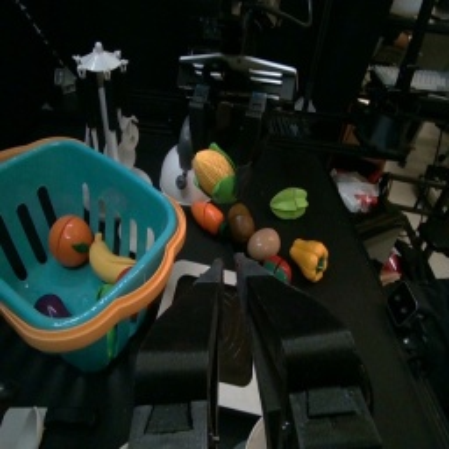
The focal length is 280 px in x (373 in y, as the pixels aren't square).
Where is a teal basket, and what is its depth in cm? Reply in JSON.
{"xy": [57, 178], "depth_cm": 38.8}
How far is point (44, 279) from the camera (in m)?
0.39
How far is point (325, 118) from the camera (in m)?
0.92
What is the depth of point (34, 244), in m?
0.38
